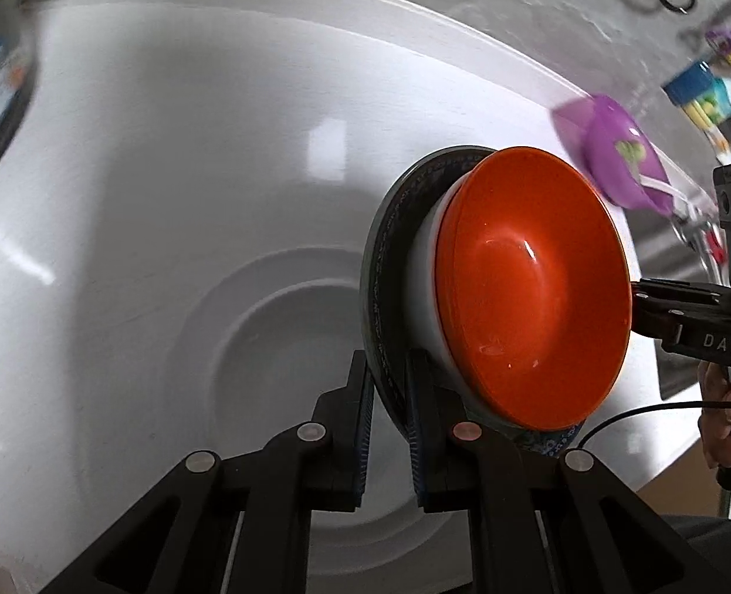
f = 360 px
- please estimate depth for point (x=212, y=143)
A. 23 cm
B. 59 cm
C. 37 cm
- A
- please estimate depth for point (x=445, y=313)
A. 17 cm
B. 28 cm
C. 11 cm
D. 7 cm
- C
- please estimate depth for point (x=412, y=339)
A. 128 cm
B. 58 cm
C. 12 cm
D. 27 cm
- C
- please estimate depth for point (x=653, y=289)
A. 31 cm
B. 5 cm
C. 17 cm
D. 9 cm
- C
